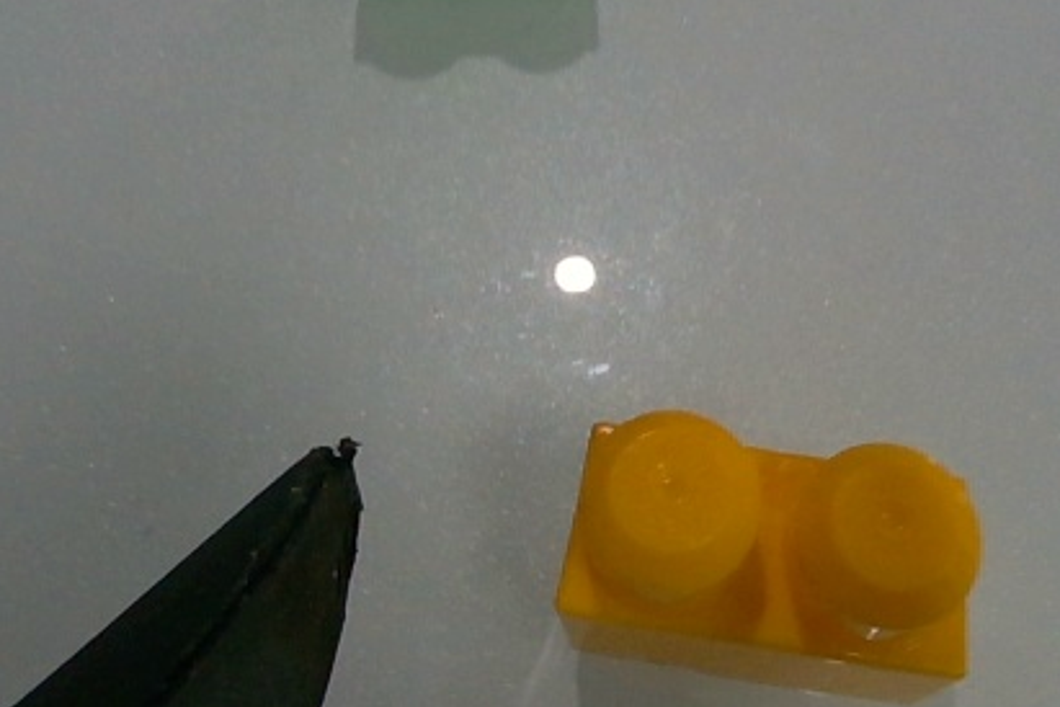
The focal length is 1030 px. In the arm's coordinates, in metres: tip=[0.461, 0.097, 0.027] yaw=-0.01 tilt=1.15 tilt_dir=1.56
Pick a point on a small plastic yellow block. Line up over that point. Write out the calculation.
Small plastic yellow block: pixel (767, 556)
Spot straight below the gripper: (703, 586)
Gap right in the image: about 0.011 m
Gap up in the image: about 0.007 m
Image right, in the arm's axes = (cos(yaw), sin(yaw)) = (cos(-0.01), sin(-0.01)) = (1.000, -0.010)
Image up, in the arm's axes = (-sin(yaw), cos(yaw)) = (0.010, 1.000)
Move = gap right * image right + gap up * image up = 0.011 * (1.000, -0.010) + 0.007 * (0.010, 1.000) = (0.011, 0.007) m
Goal = tip + move = (0.461, 0.097) + (0.011, 0.007) = (0.472, 0.104) m
Length of the move = sqrt(0.011^2 + 0.007^2) = 0.013 m
Lined up to begin with (within 0.02 m)? 0.013 < 0.02, so yes
